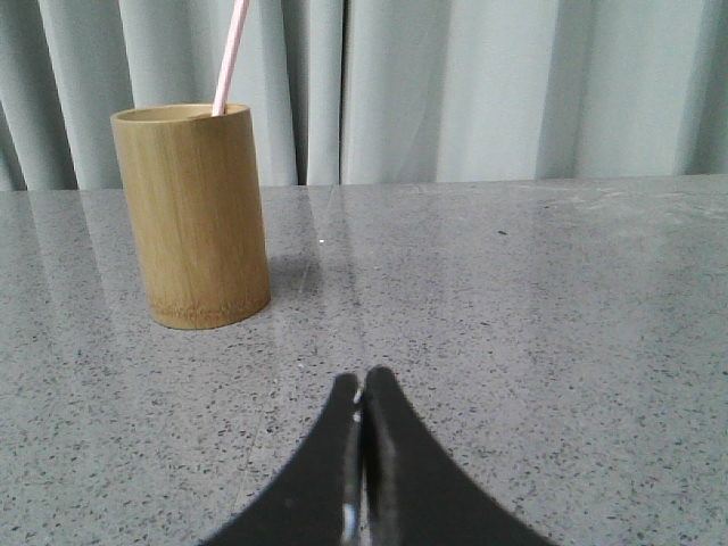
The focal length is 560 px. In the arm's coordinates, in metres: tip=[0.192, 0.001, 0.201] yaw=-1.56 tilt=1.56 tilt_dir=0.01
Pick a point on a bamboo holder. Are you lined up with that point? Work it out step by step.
Bamboo holder: at (195, 217)
Going straight down, the gripper lands: below the picture
Gap right in the picture ≈ -0.100 m
Gap up in the picture ≈ 0.210 m
Picture right, in the arm's axes = (cos(yaw), sin(yaw)) = (cos(-1.56), sin(-1.56)) = (0.011, -1.000)
Picture up, in the arm's axes = (-sin(yaw), cos(yaw)) = (1.000, 0.011)
Move = gap right × picture right + gap up × picture up = -0.100 × (0.011, -1.000) + 0.210 × (1.000, 0.011) = (0.209, 0.102) m
Goal = tip + move = (0.192, 0.001) + (0.209, 0.102) = (0.401, 0.103) m
Length of the move = √(0.209² + 0.102²) = 0.233 m
Lined up (within 0.02 m)? 0.233 ≥ 0.02, so no
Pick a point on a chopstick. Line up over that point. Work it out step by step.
Chopstick: at (229, 58)
Going straight down, the gripper lands: below the picture
Gap right in the picture ≈ -0.084 m
Gap up in the picture ≈ 0.293 m
Picture right, in the arm's axes = (cos(yaw), sin(yaw)) = (cos(-1.56), sin(-1.56)) = (0.011, -1.000)
Picture up, in the arm's axes = (-sin(yaw), cos(yaw)) = (1.000, 0.011)
Move = gap right × picture right + gap up × picture up = -0.084 × (0.011, -1.000) + 0.293 × (1.000, 0.011) = (0.292, 0.087) m
Goal = tip + move = (0.192, 0.001) + (0.292, 0.087) = (0.484, 0.088) m
Length of the move = √(0.292² + 0.087²) = 0.305 m
Already lined up (within 0.02 m)? 0.305 ≥ 0.02, so no
